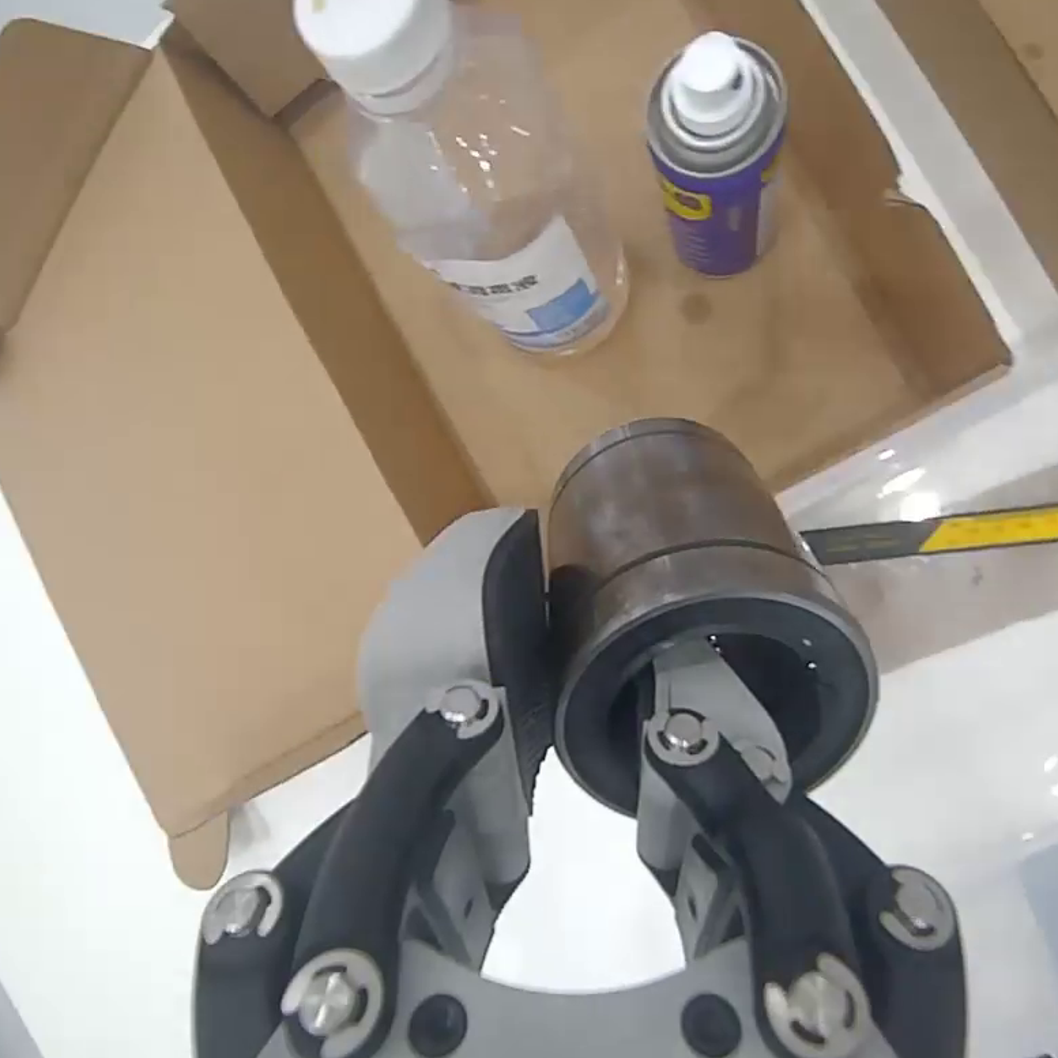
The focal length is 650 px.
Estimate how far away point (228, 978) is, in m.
0.07
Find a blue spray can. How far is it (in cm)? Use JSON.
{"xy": [716, 109], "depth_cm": 18.4}
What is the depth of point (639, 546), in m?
0.12
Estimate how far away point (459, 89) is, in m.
0.15
